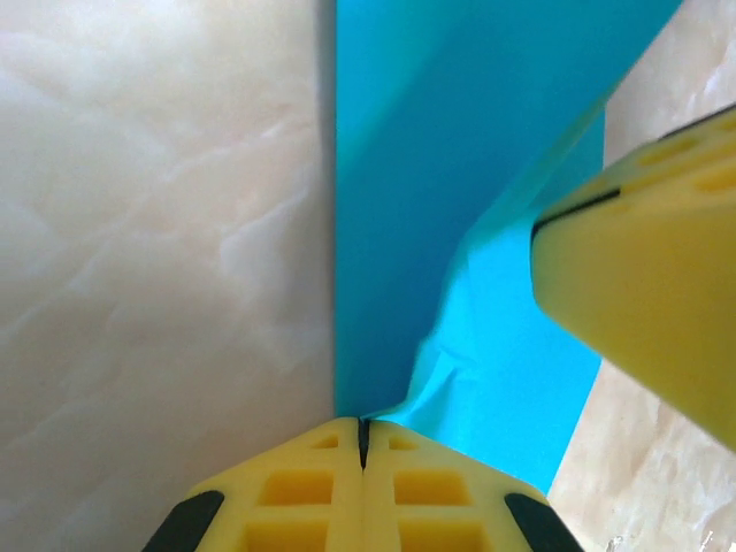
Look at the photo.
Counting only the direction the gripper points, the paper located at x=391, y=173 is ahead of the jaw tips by 3 centimetres.
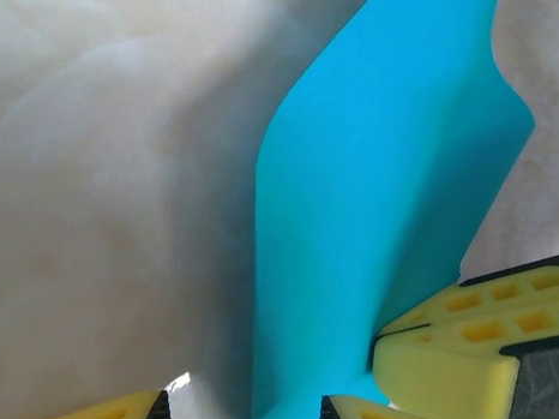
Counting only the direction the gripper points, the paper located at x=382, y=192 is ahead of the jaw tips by 5 centimetres.
